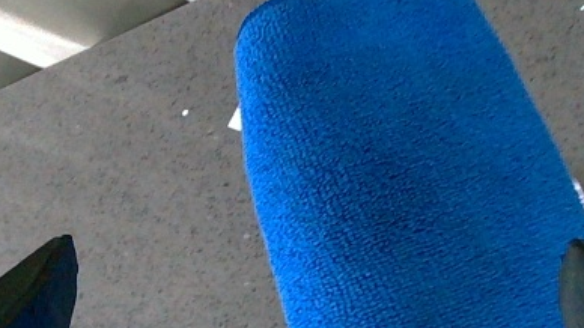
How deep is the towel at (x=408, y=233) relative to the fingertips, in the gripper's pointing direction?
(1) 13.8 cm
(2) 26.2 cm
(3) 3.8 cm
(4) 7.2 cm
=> 4
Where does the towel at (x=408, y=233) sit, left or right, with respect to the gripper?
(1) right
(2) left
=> 1
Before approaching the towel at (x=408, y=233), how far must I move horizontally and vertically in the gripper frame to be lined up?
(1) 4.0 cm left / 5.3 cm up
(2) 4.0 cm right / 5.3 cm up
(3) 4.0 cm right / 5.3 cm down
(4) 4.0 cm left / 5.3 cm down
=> 3
